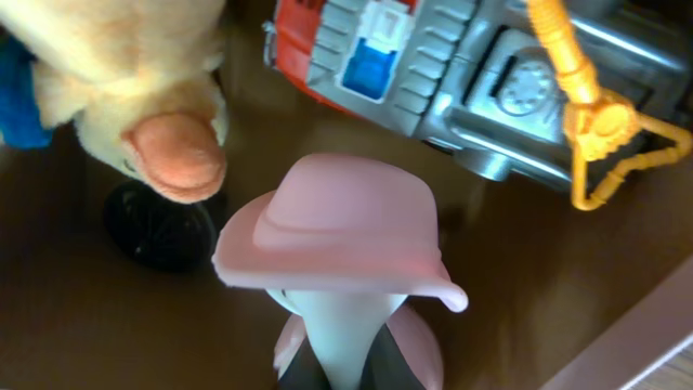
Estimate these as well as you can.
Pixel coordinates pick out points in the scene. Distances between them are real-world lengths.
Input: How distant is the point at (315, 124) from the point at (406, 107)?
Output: 8.0 cm.
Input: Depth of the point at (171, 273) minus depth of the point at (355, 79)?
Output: 9.5 cm.
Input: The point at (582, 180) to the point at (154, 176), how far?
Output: 11.1 cm.
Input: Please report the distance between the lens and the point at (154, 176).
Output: 10.4 cm.
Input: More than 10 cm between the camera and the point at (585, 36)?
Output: No.
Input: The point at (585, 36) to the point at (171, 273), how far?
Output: 18.1 cm.
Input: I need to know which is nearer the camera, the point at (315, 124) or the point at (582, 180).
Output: The point at (582, 180).
